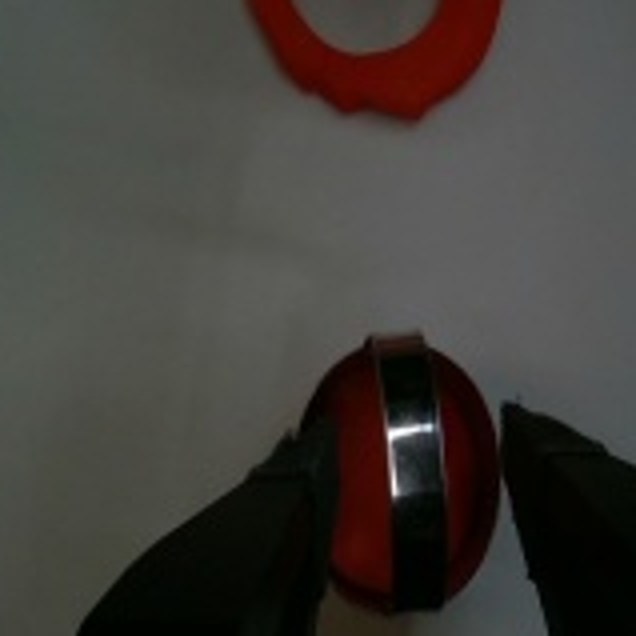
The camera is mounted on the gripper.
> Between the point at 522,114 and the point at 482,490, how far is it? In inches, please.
Roughly 4.3 in in a straight line.
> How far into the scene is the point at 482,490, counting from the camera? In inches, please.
Approximately 6.1 in.
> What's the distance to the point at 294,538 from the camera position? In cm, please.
It's about 10.0 cm away.
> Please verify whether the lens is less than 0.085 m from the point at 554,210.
no
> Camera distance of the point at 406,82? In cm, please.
21.1 cm or so.
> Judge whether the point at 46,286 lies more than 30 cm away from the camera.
no
